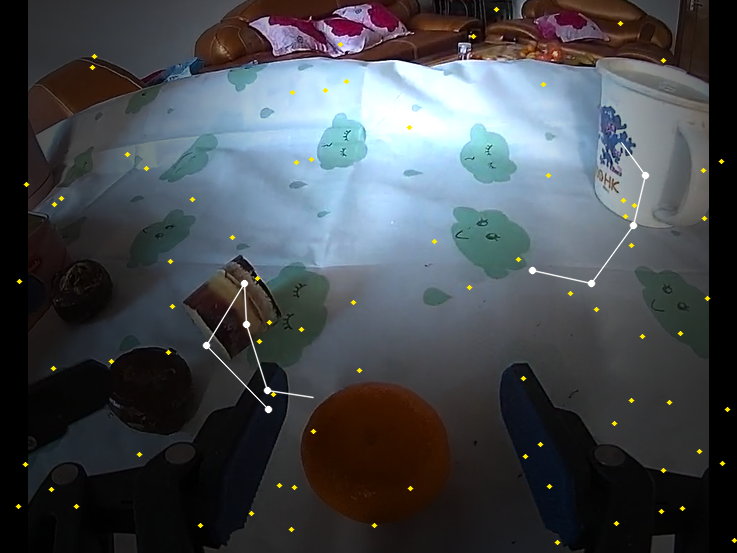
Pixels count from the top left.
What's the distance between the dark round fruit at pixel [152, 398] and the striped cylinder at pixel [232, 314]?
Best guess: 51 mm.
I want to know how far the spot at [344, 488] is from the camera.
114 mm or so.
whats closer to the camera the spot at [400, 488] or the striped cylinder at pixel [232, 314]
Pretty sure it's the spot at [400, 488].
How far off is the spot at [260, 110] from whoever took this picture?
It's 369 mm away.
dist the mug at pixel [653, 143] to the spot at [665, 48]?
3571 mm or so.
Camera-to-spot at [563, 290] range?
199 mm or so.
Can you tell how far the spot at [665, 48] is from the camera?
2381 mm.
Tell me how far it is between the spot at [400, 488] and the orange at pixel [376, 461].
They're about 11 mm apart.
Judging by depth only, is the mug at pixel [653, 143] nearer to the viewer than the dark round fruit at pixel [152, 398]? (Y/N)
N.
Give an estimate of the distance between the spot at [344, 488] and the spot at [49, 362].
It comes to 193 mm.
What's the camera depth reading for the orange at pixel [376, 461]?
It's 113 mm away.
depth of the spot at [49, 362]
Roughly 189 mm from the viewpoint.
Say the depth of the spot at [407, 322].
The spot at [407, 322] sits about 194 mm away.
